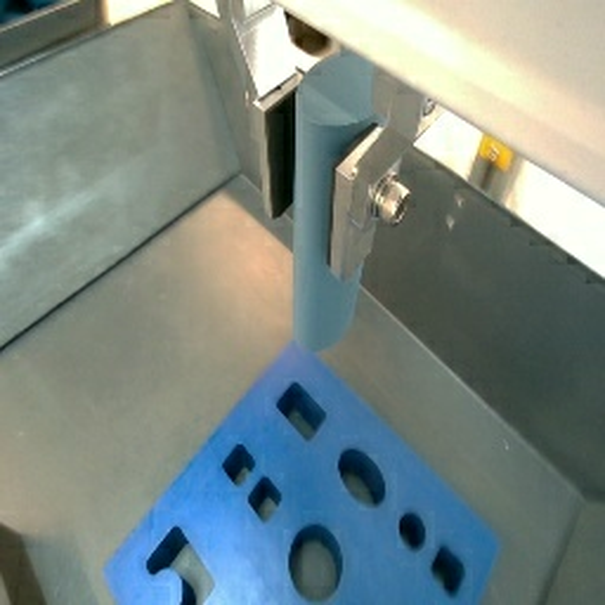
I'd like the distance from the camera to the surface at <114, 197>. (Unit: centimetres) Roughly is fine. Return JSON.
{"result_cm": 47}

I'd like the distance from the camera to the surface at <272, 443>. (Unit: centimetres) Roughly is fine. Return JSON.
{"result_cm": 34}

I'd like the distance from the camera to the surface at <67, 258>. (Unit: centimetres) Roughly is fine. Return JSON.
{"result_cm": 45}

